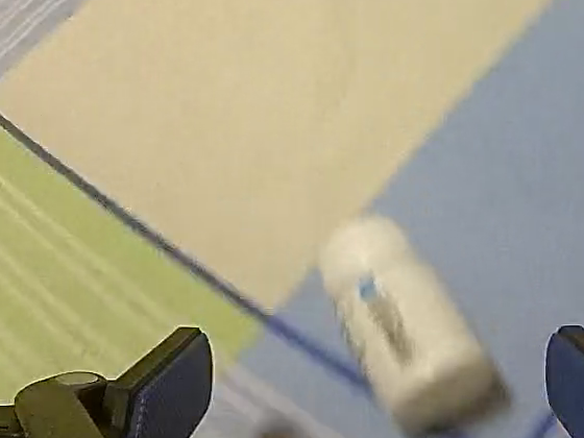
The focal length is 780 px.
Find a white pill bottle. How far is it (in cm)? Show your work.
Location: (411, 330)
Endpoints: (355, 356), (449, 294)
Apparent size = √((449 − 355)² + (356 − 294)²) = 113 px
Real size ≈ 2.6 cm
Distance = focal length × real size ÷ apparent size = 780 × 2.6 ÷ 113 = 17.9 cm
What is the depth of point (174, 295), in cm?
21.1
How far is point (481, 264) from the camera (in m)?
0.209
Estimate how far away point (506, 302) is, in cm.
20.2
